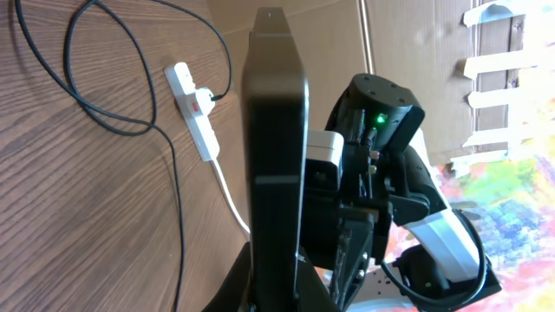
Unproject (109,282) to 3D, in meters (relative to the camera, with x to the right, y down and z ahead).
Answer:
(-0.195, 0.146, 0.323)

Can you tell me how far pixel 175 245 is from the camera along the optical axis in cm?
45.9

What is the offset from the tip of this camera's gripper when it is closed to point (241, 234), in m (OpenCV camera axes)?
(-0.096, 0.171, 0.647)

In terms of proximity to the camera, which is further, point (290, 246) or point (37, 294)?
point (37, 294)

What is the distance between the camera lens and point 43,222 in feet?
0.873

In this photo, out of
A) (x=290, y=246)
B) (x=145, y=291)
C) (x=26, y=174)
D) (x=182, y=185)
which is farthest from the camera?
(x=182, y=185)

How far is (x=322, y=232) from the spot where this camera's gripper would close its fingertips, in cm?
13.0

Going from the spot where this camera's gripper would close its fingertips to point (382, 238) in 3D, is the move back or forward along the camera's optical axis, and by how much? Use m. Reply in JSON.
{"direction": "forward", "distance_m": 0.135}

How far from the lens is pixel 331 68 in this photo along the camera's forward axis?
2.927 ft

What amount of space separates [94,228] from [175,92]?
306 mm

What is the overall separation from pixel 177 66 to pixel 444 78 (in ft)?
2.596

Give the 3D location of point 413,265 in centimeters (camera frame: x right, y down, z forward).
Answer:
(21.1, 17.1, 43.9)

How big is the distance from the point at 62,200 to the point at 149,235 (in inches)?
5.49

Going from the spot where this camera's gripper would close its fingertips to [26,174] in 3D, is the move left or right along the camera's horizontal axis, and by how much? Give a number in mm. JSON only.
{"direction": "left", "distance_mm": 234}

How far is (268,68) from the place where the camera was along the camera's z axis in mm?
50

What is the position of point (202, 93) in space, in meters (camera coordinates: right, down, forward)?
(-0.148, -0.123, 0.548)

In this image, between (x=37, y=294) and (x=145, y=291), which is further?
(x=145, y=291)

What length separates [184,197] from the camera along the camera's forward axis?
0.513m

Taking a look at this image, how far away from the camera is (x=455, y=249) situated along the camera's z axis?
0.365m

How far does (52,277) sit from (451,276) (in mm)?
488

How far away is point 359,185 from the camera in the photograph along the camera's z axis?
0.706ft

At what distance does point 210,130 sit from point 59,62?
1.052 ft

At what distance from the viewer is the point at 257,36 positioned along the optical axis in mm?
69

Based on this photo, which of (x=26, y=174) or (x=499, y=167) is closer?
(x=26, y=174)

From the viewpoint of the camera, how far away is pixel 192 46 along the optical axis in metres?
0.674

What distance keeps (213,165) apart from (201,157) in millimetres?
51

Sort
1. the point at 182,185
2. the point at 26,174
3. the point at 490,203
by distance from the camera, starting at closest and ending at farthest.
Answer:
the point at 26,174 < the point at 182,185 < the point at 490,203
